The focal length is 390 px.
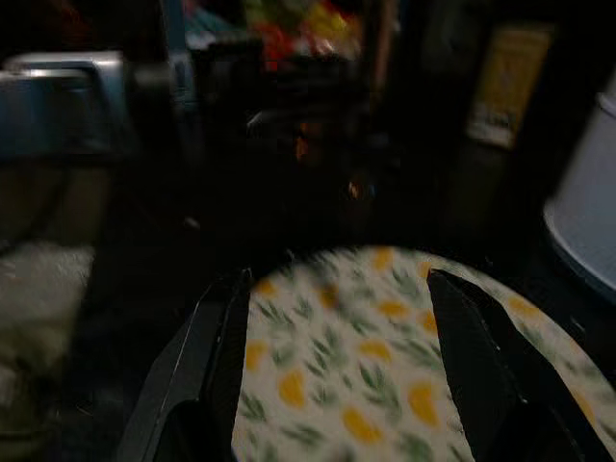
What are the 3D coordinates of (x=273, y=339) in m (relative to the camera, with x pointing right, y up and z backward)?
(-0.019, -0.065, -0.212)

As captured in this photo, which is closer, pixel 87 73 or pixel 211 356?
pixel 211 356

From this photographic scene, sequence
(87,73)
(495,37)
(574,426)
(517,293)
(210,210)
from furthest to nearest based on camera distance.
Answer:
(495,37) > (210,210) > (517,293) > (87,73) > (574,426)

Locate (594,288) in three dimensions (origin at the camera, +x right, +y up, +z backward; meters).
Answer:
(0.203, -0.048, -0.275)

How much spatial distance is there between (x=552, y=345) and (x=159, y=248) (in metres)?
0.27

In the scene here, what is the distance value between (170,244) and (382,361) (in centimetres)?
18.3

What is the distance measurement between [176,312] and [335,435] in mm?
118

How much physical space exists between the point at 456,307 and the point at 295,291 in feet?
0.55

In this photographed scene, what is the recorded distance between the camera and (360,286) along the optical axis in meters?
0.26

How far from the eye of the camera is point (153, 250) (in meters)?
0.29

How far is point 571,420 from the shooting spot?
63mm

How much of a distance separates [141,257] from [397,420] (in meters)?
0.21

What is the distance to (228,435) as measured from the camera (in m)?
0.08

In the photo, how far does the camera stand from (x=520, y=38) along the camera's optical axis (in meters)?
0.47

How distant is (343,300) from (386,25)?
15.27 inches

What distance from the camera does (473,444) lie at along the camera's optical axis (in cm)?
8.0

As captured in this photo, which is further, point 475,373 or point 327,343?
point 327,343

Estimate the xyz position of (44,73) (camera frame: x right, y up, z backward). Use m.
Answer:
(-0.113, 0.063, -0.167)

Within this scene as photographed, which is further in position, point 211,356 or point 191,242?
point 191,242

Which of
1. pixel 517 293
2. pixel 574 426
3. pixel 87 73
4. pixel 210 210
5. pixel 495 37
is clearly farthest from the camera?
pixel 495 37

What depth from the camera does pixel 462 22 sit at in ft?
1.54

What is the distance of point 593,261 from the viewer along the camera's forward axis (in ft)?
0.92

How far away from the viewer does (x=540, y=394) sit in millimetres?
66
